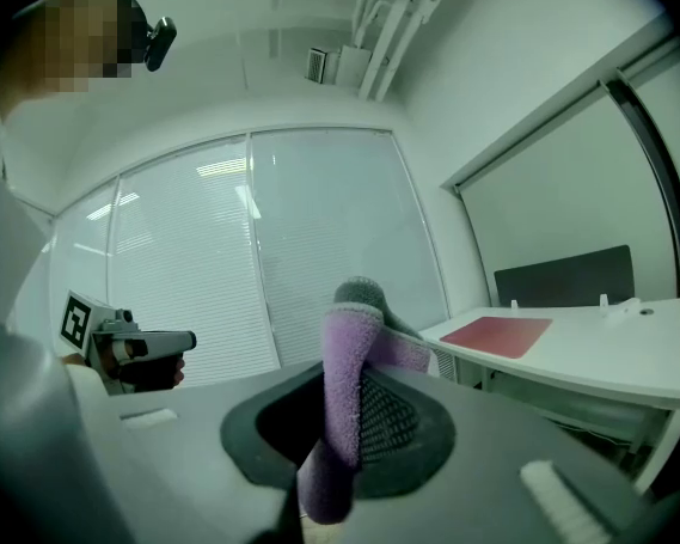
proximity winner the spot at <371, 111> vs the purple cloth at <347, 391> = the purple cloth at <347, 391>
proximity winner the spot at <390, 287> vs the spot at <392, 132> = the spot at <390, 287>
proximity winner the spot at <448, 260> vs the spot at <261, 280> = the spot at <261, 280>
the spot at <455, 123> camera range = 983 millimetres
